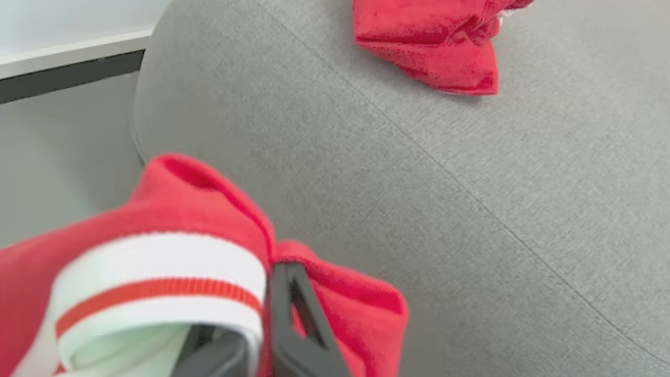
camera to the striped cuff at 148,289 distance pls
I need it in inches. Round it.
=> 3 in
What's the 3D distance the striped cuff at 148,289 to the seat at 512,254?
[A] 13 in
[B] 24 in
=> [A] 13 in
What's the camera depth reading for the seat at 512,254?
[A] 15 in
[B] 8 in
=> [A] 15 in
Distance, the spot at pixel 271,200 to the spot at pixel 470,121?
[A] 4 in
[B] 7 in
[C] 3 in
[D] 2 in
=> [B] 7 in
